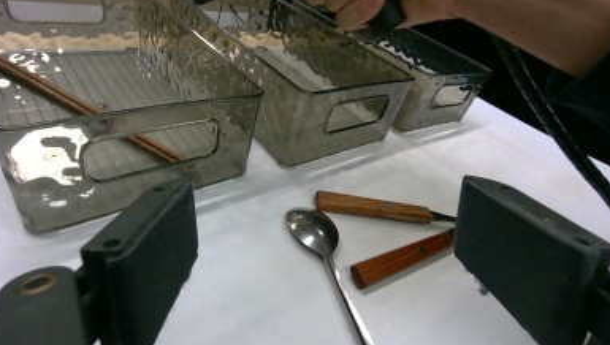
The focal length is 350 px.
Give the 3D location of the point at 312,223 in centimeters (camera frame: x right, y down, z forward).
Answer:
(0.6, 3.9, 25.9)

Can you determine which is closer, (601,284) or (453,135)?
(601,284)

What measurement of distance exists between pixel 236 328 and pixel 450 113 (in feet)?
1.27

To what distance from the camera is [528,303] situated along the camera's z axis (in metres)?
0.08

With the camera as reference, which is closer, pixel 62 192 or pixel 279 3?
pixel 62 192

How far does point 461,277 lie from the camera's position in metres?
0.26

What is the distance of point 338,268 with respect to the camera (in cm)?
23.6

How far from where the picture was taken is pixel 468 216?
9.3 centimetres

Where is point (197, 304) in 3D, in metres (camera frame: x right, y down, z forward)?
(-0.060, 0.074, 0.191)

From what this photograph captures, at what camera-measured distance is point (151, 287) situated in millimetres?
68

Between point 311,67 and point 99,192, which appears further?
point 311,67

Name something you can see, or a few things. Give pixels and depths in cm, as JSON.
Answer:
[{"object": "metal spoon", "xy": [320, 238], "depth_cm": 24.9}]

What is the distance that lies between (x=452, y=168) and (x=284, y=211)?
0.717 ft

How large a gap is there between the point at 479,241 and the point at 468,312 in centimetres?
17.6

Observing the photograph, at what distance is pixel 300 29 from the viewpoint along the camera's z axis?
1.540 feet

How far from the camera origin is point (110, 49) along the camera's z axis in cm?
39.5

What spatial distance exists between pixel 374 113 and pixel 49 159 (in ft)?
0.94

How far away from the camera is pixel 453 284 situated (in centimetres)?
25.1
